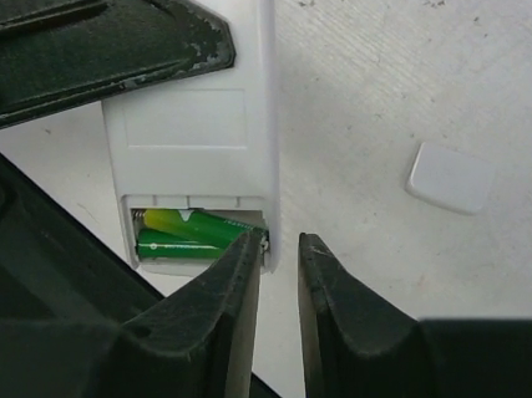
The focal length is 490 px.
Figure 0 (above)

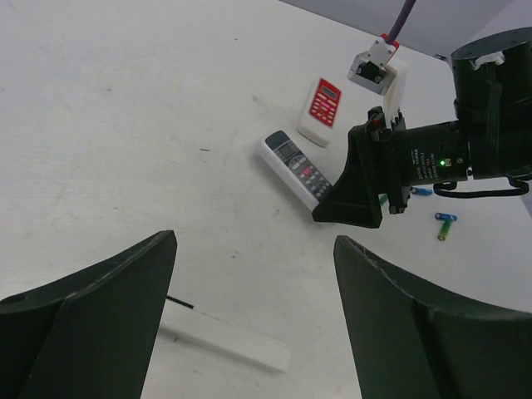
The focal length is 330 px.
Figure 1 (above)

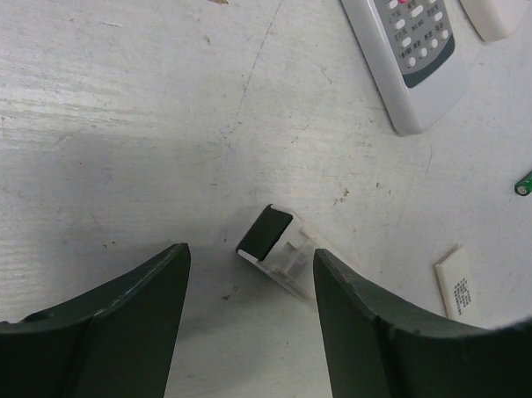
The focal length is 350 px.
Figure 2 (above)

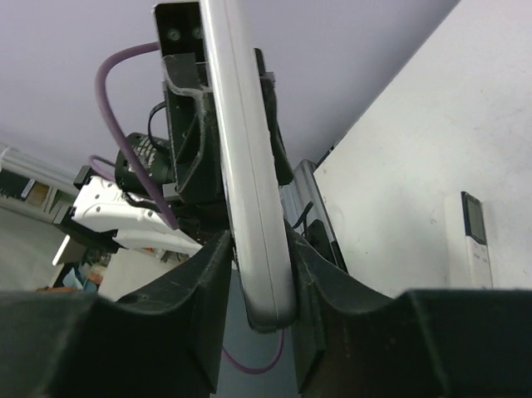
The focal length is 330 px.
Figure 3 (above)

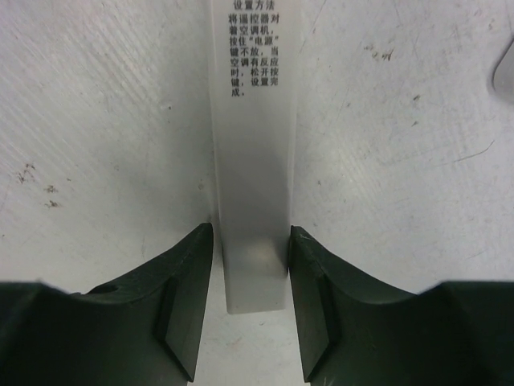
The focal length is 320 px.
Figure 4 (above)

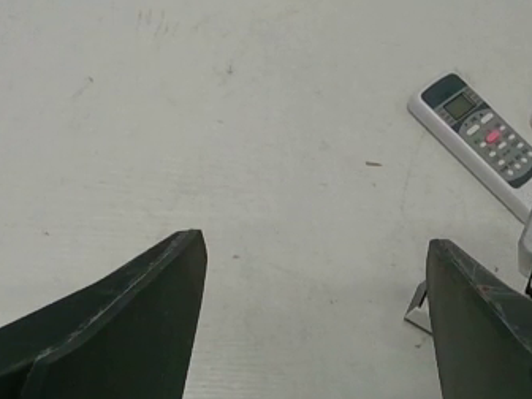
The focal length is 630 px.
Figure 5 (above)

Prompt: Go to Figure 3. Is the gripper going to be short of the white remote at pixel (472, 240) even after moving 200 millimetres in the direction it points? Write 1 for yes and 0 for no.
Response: 0

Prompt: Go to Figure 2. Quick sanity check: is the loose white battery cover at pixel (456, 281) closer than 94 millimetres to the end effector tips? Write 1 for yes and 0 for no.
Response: 0

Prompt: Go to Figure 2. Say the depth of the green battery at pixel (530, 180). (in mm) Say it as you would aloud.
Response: two hundred sixty-three millimetres

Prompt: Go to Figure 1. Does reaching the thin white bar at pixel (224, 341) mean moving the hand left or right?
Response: left

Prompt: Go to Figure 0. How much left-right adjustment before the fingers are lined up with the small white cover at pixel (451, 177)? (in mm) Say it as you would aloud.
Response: right by one hundred six millimetres

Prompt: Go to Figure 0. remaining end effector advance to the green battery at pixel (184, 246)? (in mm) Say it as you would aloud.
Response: nine millimetres

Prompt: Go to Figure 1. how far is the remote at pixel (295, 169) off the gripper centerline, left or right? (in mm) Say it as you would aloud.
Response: right by thirty-eight millimetres

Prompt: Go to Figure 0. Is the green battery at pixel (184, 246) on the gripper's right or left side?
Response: left

